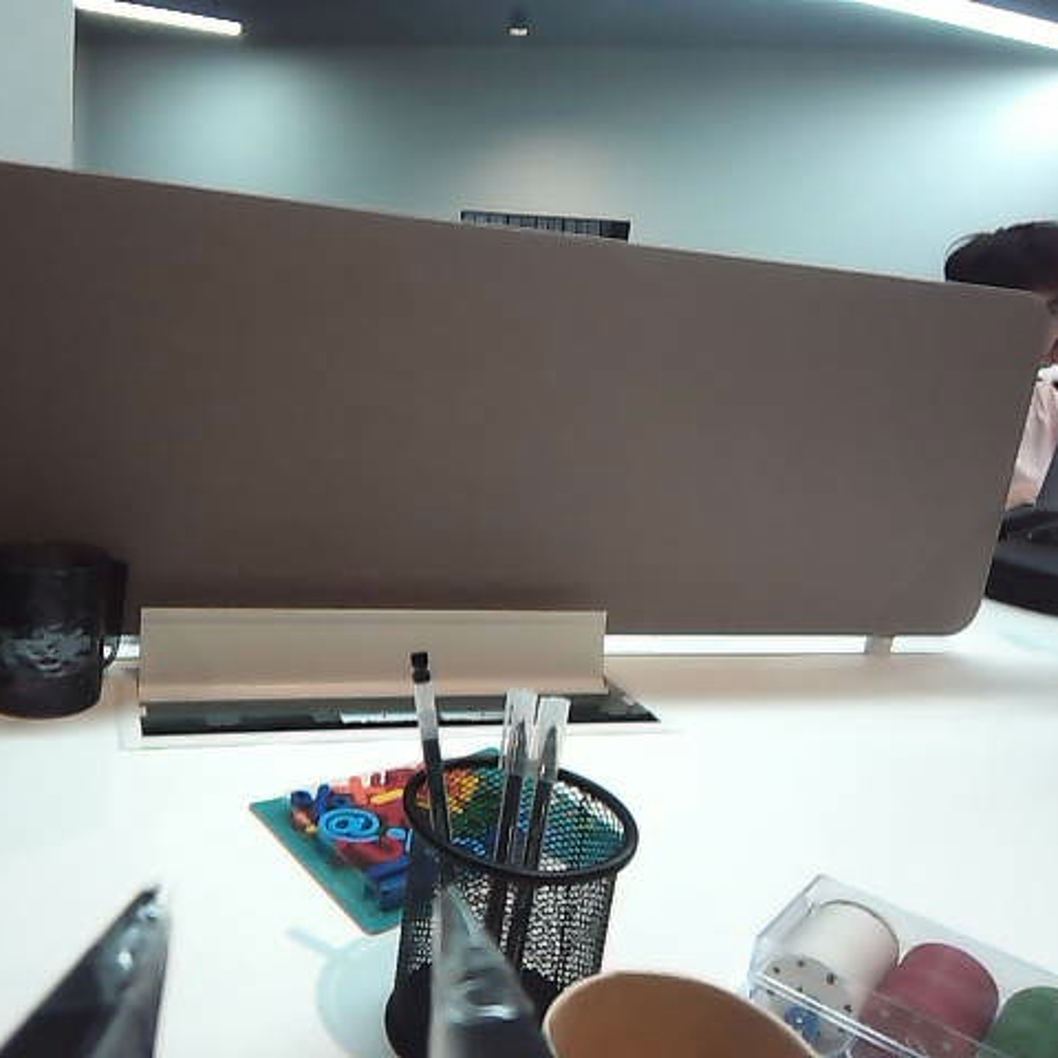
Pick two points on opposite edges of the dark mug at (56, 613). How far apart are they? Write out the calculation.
Physical size ≈ 11.5 cm
Endpoints: (56, 543), (56, 715)
Size in the image = 715 - 543 = 172 px
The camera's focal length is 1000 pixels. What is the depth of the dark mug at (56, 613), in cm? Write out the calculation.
Depth = focal length · physical size / size in the image = 1000 · 11.5 / 172 = 66.9 cm
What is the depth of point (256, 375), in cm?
71.7
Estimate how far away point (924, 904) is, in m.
0.531
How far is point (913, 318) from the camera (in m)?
0.857
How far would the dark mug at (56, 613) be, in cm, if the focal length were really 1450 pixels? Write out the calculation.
Depth = focal length · physical size / size in the image = 1450 · 11.5 / 172 = 96.9 cm
